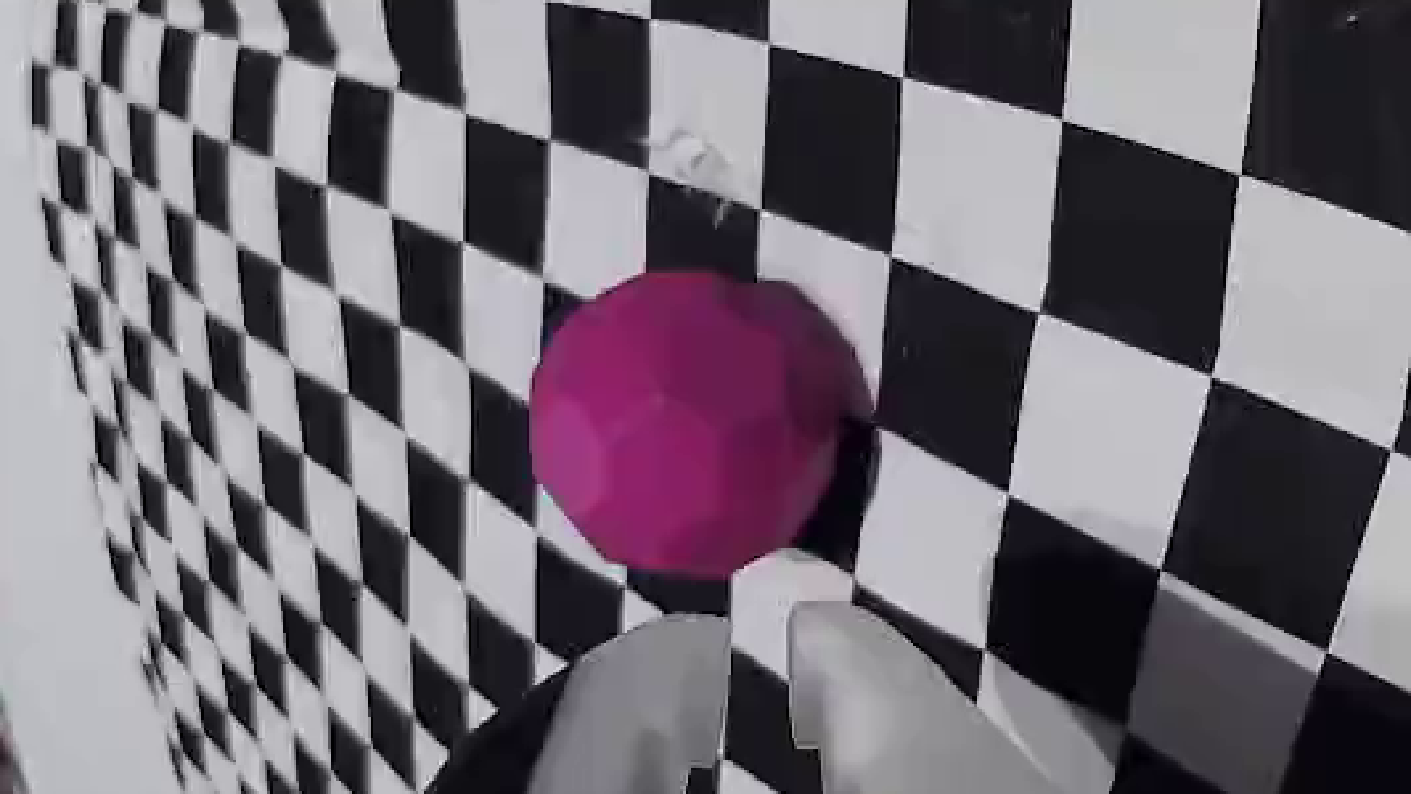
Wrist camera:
width of the pink ball near (692, 422) (cm)?
3.9
the depth at the pink ball near (692, 422) (cm)?
14.5
How far apart are the pink ball near (692, 422) and the checkered cloth near (1094, 120) in real space, point to point (cm)?
5.0
